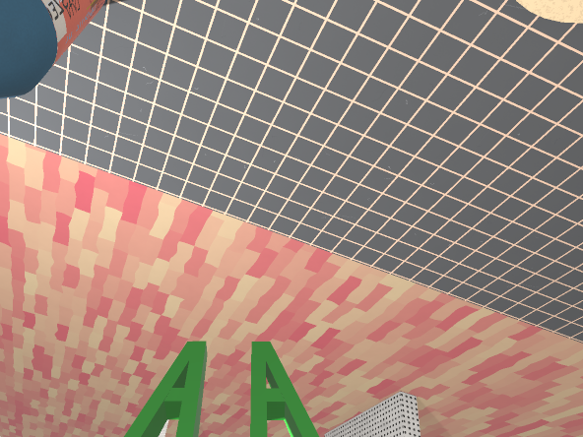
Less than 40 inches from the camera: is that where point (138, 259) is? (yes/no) No
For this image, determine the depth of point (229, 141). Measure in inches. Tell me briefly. Around 11.8 inches.
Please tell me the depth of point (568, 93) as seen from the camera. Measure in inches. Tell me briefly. Close to 10.3 inches.
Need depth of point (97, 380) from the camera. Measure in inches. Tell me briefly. Somewhere near 95.3 inches.
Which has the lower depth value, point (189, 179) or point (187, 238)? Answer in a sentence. Point (189, 179) is in front.
